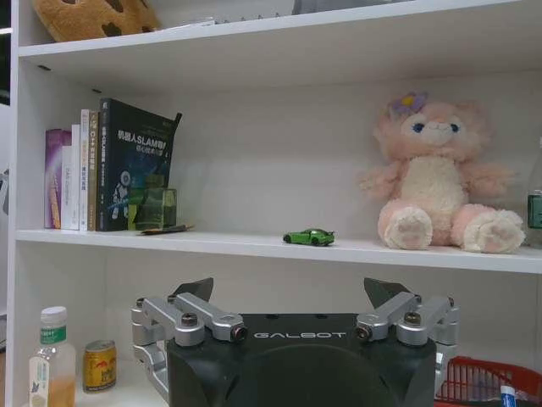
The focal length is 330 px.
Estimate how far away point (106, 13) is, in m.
0.642
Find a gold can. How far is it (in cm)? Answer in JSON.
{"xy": [100, 352], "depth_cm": 69.6}
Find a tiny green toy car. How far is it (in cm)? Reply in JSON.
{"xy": [311, 236], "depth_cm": 49.7}
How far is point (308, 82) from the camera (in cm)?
69.7
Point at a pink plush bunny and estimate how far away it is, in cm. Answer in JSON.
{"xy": [432, 142], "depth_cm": 54.5}
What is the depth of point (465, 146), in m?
0.549
